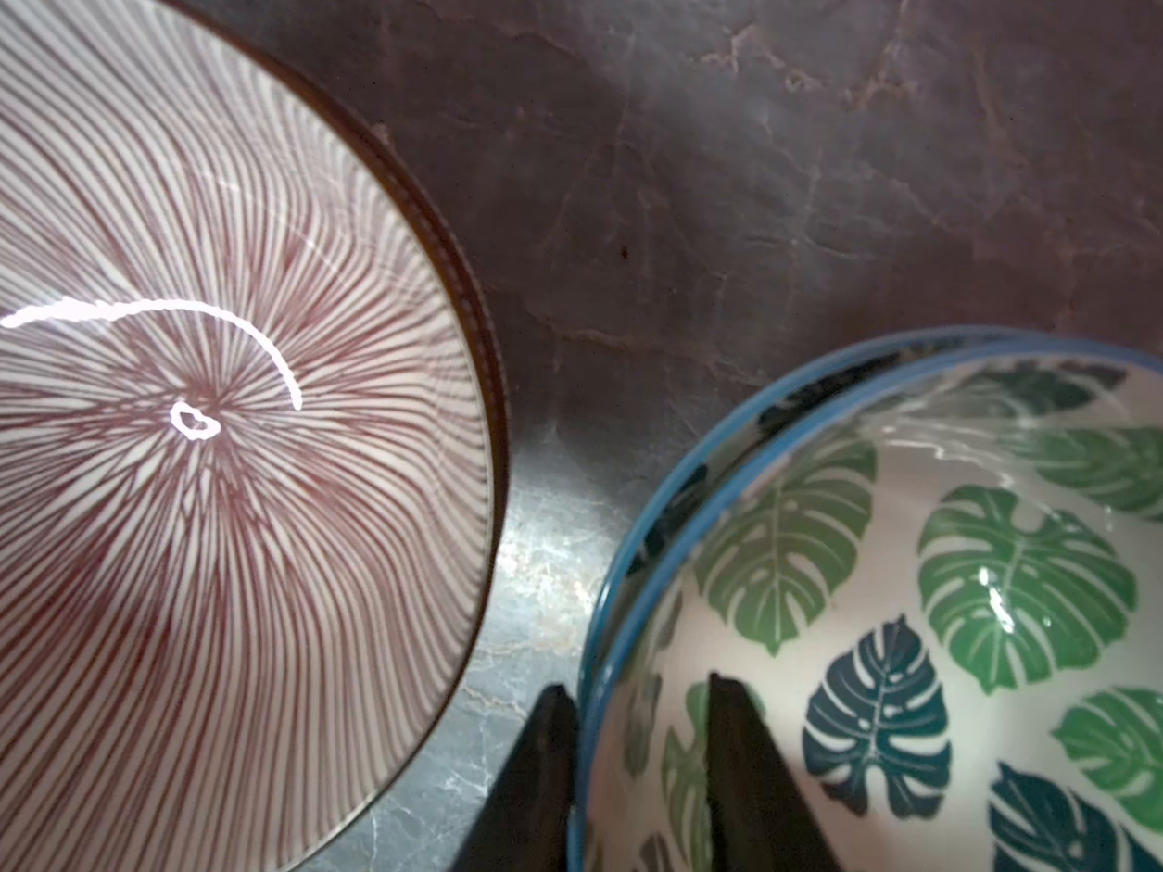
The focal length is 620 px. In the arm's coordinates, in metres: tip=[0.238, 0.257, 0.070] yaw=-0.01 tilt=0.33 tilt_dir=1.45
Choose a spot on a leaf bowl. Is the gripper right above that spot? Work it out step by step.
Leaf bowl: pixel (999, 582)
Spot straight below the gripper: (628, 549)
Gap right in the image ≈ 0.077 m
Gap up in the image ≈ 0.004 m
Image right, in the arm's axes = (cos(yaw), sin(yaw)) = (cos(-0.01), sin(-0.01)) = (1.000, -0.010)
Image up, in the arm's axes = (-sin(yaw), cos(yaw)) = (0.010, 1.000)
Move = gap right · image right + gap up · image up = 0.077 · (1.000, -0.010) + 0.004 · (0.010, 1.000) = (0.077, 0.003) m
Goal = tip + move = (0.238, 0.257) + (0.077, 0.003) = (0.315, 0.260) m
Distance to move = √(0.077² + 0.003²) = 0.077 m
Lined up (within 0.02 m)? 0.077 ≥ 0.02, so no
